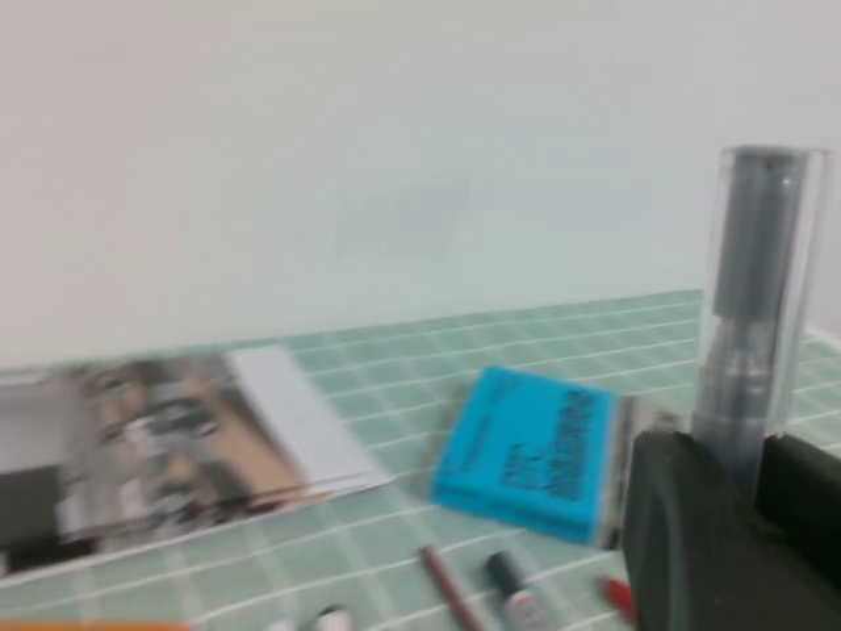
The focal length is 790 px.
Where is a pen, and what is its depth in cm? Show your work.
Position in the image: (757, 283)
Edges: (735, 473), (778, 147)
Span in the image = √((778 - 735)² + (473 - 147)²) = 329 px
Real span ≈ 4.2 cm
Depth = focal length · real span / span in the image = 790 · 4.2 / 329 = 10.1 cm
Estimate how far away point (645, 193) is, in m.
0.838
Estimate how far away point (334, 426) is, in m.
0.581
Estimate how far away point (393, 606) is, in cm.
43.6
